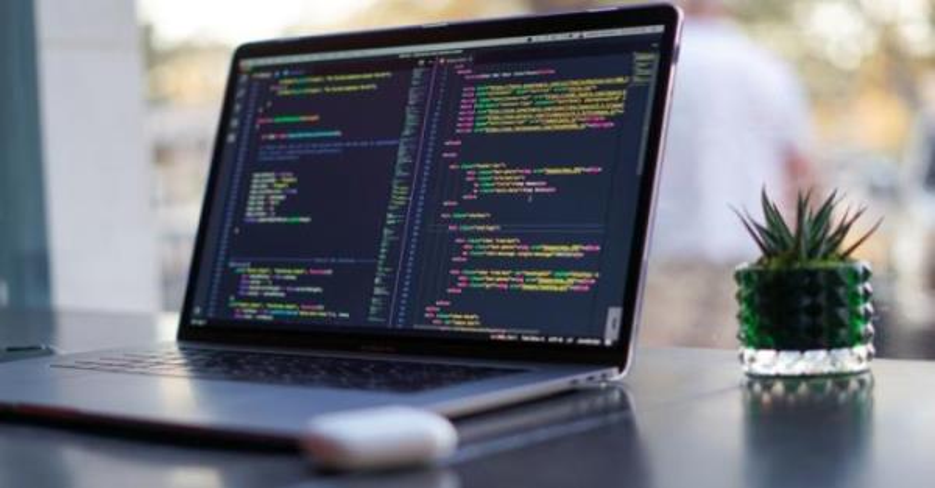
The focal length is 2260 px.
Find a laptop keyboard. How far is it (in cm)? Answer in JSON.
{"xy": [292, 367], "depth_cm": 137.0}
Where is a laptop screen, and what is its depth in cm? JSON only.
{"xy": [430, 189], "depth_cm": 144.4}
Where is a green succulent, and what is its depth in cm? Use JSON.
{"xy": [804, 233], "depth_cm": 134.2}
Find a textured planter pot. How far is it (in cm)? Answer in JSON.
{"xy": [804, 320], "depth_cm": 132.4}
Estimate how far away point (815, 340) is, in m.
1.33
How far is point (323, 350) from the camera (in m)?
1.46
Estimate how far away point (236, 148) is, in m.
1.57
